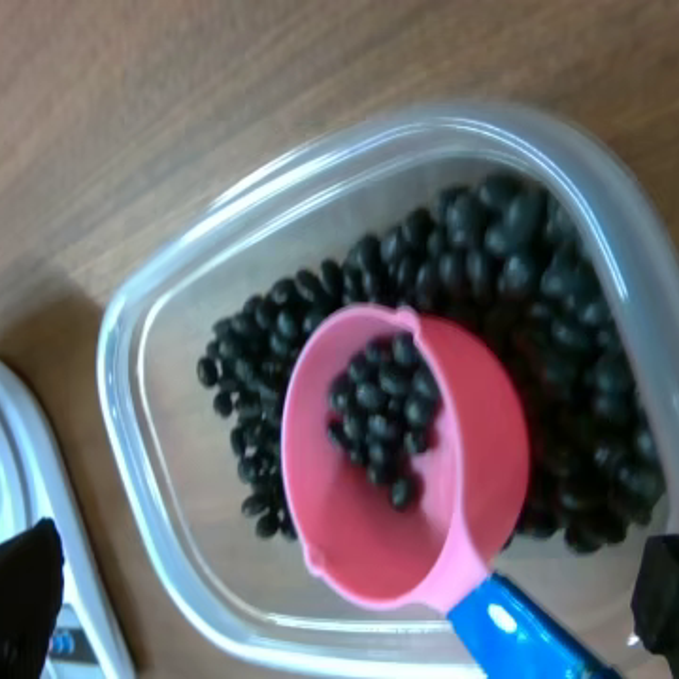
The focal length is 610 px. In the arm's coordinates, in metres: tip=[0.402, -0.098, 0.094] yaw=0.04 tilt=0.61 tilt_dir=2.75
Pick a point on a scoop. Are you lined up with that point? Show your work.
Scoop: at (393, 557)
Spot straight below the gripper: (462, 475)
Error right in the picture ≈ -0.027 m
Error up in the picture ≈ -0.037 m
Picture right, in the arm's axes = (cos(yaw), sin(yaw)) = (cos(0.04), sin(0.04)) = (0.999, 0.040)
Picture up, in the arm's axes = (-sin(yaw), cos(yaw)) = (-0.040, 0.999)
Move = error right * picture right + error up * picture up = -0.027 * (0.999, 0.040) + (-0.037) * (-0.040, 0.999) = (-0.025, -0.038) m
New position = tip + move = (0.402, -0.098) + (-0.025, -0.038) = (0.377, -0.136) m
Length of the move = sqrt((-0.025)^2 + (-0.038)^2) = 0.045 m
Lined up (within 0.02 m)? 0.045 >= 0.02, so no
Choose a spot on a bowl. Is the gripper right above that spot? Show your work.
Bowl: at (338, 189)
Spot straight below the gripper: (462, 475)
Error right in the picture ≈ -0.032 m
Error up in the picture ≈ 0.059 m
Picture right, in the arm's axes = (cos(yaw), sin(yaw)) = (cos(0.04), sin(0.04)) = (0.999, 0.040)
Picture up, in the arm's axes = (-sin(yaw), cos(yaw)) = (-0.040, 0.999)
Move = error right * picture right + error up * picture up = -0.032 * (0.999, 0.040) + 0.059 * (-0.040, 0.999) = (-0.034, 0.058) m
New position = tip + move = (0.402, -0.098) + (-0.034, 0.058) = (0.368, -0.040) m
Length of the move = sqrt((-0.034)^2 + 0.058^2) = 0.067 m
Lined up (within 0.02 m)? 0.067 >= 0.02, so no
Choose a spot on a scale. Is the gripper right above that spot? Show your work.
Scale: at (23, 468)
Spot straight below the gripper: (462, 475)
Error right in the picture ≈ -0.279 m
Error up in the picture ≈ -0.081 m
Picture right, in the arm's axes = (cos(yaw), sin(yaw)) = (cos(0.04), sin(0.04)) = (0.999, 0.040)
Picture up, in the arm's axes = (-sin(yaw), cos(yaw)) = (-0.040, 0.999)
Move = error right * picture right + error up * picture up = -0.279 * (0.999, 0.040) + (-0.081) * (-0.040, 0.999) = (-0.275, -0.092) m
New position = tip + move = (0.402, -0.098) + (-0.275, -0.092) = (0.127, -0.190) m
Length of the move = sqrt((-0.275)^2 + (-0.092)^2) = 0.290 m
Lined up (within 0.02 m)? 0.290 >= 0.02, so no
